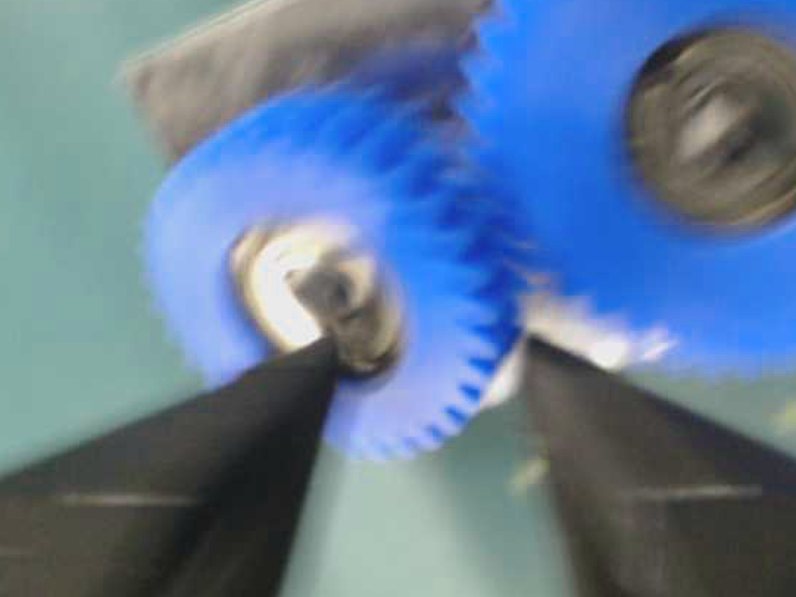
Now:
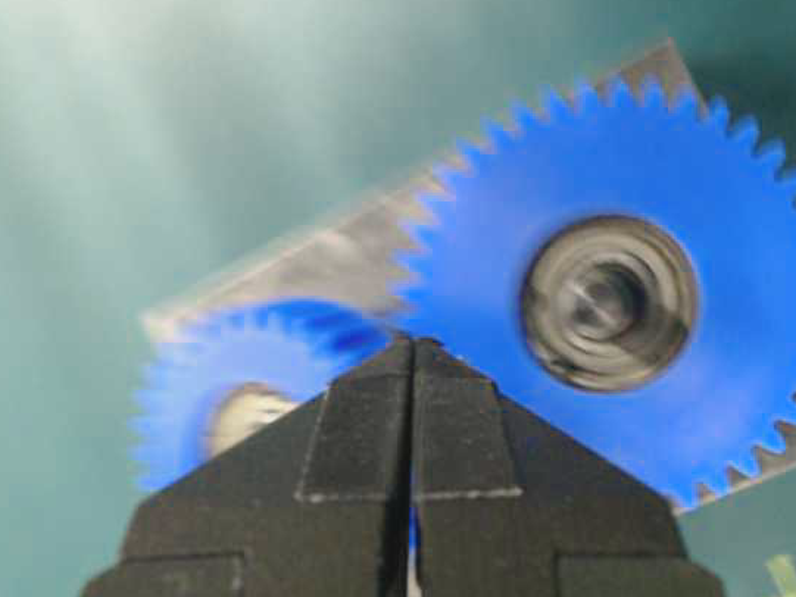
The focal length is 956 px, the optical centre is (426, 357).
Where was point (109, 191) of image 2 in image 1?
out of view
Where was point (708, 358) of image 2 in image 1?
out of view
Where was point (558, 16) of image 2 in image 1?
out of view
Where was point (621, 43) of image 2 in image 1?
out of view
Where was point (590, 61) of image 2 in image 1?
out of view
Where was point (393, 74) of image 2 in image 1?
out of view
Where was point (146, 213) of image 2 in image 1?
out of view
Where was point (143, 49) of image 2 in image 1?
out of view
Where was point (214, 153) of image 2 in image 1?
out of view
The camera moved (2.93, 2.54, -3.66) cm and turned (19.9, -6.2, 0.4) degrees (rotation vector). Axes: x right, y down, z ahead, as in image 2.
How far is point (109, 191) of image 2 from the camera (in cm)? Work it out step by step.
Same point in image 1: out of view, so can't triangulate
Depth by eye ~ 26.6 cm
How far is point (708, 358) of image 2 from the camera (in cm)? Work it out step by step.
Same point in image 1: out of view, so can't triangulate
Depth by eye ~ 17.5 cm
